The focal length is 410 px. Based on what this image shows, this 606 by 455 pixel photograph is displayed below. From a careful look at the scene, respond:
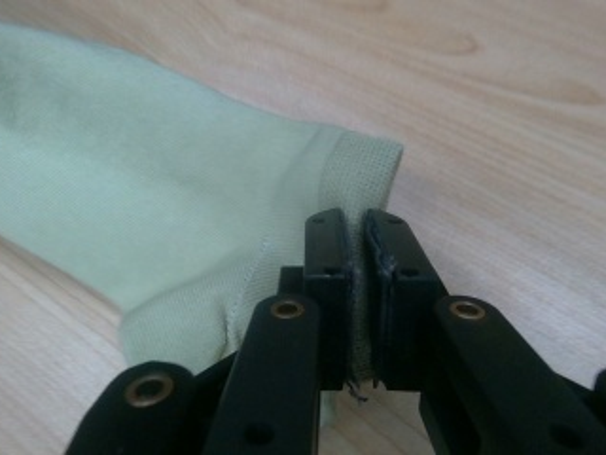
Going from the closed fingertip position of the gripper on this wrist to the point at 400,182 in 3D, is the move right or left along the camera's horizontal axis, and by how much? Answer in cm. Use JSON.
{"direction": "right", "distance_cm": 2.3}

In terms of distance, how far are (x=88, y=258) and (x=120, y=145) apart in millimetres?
38

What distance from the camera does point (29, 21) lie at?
18.2cm

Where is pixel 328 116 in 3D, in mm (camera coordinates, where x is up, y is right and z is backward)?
(42, 10, -157)

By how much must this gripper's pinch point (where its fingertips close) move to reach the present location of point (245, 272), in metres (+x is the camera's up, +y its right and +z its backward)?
(-0.006, -0.027, -0.001)

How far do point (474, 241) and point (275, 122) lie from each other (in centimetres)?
7.6

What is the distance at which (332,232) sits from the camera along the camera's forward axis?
90 millimetres

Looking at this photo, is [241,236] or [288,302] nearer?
[288,302]

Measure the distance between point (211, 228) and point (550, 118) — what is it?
0.426ft

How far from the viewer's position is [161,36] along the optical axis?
175 mm

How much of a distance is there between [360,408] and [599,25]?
178 millimetres

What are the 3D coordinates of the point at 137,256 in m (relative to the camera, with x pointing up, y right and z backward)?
(-0.009, -0.051, -0.127)

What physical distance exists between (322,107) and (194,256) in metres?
0.08

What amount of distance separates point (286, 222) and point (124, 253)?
0.05m

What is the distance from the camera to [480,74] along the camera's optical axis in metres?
0.16

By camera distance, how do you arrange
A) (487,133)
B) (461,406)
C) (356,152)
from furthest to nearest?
(487,133), (356,152), (461,406)

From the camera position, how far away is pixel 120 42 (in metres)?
0.17

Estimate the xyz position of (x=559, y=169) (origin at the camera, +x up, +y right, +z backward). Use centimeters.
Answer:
(2.1, 9.2, -14.4)

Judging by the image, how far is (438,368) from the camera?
72 millimetres

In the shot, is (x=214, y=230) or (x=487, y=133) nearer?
(x=214, y=230)

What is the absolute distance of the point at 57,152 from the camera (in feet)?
0.47

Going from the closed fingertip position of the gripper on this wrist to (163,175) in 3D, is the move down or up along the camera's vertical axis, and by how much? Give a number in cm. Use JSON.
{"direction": "up", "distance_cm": 2.3}

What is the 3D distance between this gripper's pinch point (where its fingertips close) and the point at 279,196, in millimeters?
25

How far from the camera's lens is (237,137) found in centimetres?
12.8

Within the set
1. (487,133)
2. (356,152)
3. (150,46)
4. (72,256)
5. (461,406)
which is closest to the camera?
(461,406)

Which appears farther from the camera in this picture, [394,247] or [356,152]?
[356,152]

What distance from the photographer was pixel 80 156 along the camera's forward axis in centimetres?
14.0
